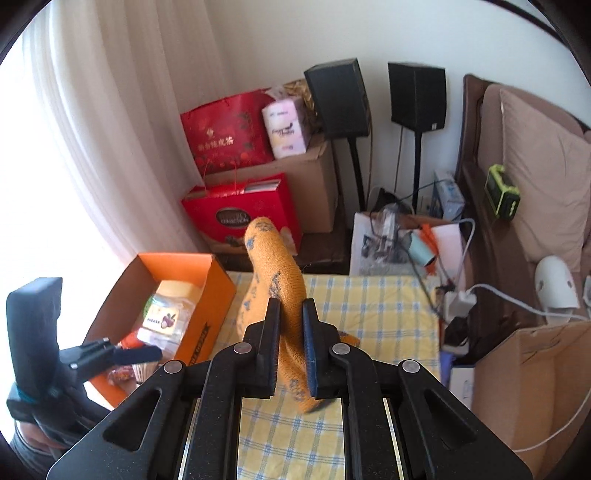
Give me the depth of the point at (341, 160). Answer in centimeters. Roughly 83.8cm
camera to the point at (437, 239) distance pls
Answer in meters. Roughly 0.567m
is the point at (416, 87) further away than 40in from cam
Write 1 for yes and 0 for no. 0
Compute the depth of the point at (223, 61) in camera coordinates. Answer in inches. Roughly 25.2in
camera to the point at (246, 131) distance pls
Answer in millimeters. Roughly 535mm
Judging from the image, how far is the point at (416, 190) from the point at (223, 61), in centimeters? Roughly 91.8cm
